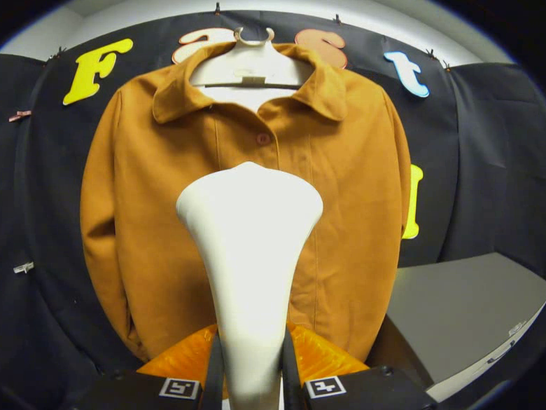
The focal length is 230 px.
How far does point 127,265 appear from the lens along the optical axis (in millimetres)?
220

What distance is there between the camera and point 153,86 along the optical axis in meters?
0.218

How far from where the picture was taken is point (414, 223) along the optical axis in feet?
2.536

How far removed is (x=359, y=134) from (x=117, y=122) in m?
0.287

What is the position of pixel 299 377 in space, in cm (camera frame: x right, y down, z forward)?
(1.4, 8.2, 6.9)

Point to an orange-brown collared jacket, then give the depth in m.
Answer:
[150, 233], 0.221 m

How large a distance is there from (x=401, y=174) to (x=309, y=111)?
0.462ft

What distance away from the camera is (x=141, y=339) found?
222 millimetres

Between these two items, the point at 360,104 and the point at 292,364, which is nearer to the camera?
the point at 292,364

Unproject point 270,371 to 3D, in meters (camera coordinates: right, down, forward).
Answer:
(0.001, 0.102, 0.093)

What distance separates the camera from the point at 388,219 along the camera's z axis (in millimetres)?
244

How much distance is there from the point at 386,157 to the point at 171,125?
0.244 meters

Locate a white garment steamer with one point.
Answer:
(248,268)

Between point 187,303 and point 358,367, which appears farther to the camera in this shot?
point 187,303

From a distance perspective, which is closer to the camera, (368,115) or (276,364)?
(276,364)

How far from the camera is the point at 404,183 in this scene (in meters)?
0.255

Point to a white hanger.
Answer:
[252,64]

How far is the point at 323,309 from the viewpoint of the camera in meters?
0.246

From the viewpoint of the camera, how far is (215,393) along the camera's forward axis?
5.5 centimetres

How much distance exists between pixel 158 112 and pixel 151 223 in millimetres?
143
